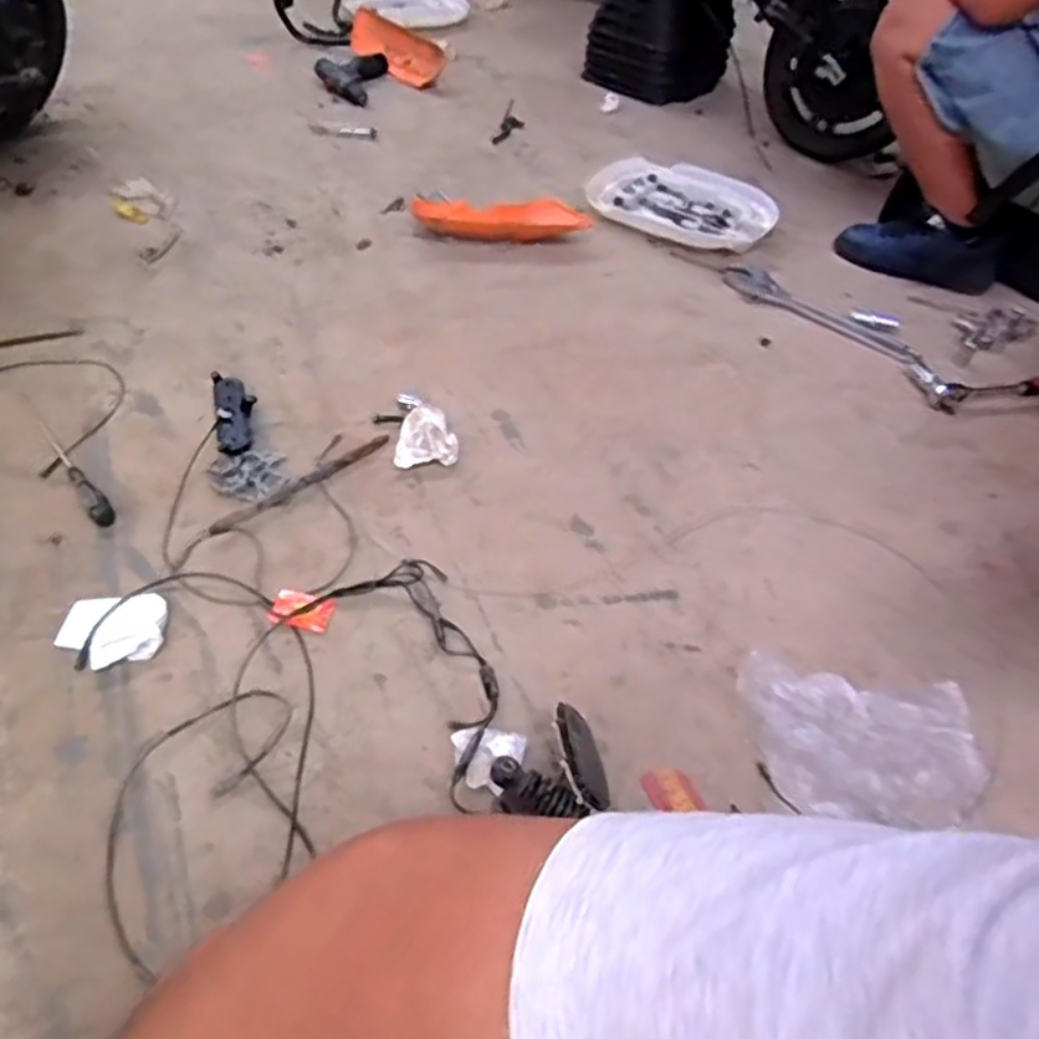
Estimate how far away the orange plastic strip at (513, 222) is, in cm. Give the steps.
Edge pixels: (416, 218), (592, 220)
True size ~ 33.5 cm
Apparent size = sqrt((592 - 416)**2 + (220 - 218)**2) = 176 px
Focal length ~ 810 px
Depth = focal length * true size / apparent size = 810 * 33.5 / 176 = 154.2 cm
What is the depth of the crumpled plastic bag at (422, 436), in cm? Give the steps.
Edge pixels: (423, 403), (423, 465)
True size ~ 8.9 cm
Apparent size = 465 - 403 = 62 px
Depth = focal length * true size / apparent size = 810 * 8.9 / 62 = 116.3 cm
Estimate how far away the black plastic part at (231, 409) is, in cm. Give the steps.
Edge pixels: (233, 376), (238, 455)
True size ~ 11.2 cm
Apparent size = sqrt((238 - 233)**2 + (455 - 376)**2) = 79 px
Depth = focal length * true size / apparent size = 810 * 11.2 / 79 = 114.8 cm
